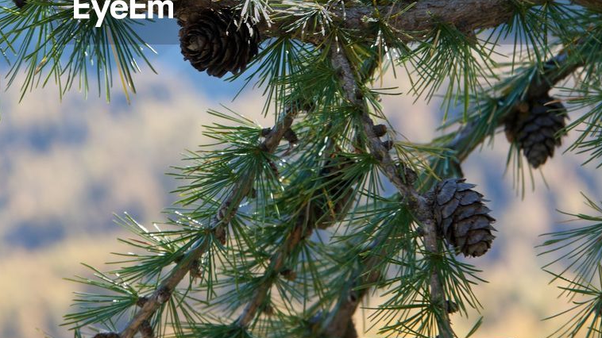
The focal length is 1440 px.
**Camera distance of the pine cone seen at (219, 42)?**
about 45.2 cm

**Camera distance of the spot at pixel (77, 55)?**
about 48.3 cm

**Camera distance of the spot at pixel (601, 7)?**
about 54.4 cm

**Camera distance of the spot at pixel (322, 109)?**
about 46.7 cm

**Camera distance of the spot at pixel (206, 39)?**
about 45.1 cm

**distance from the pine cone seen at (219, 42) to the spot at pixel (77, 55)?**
about 5.7 cm

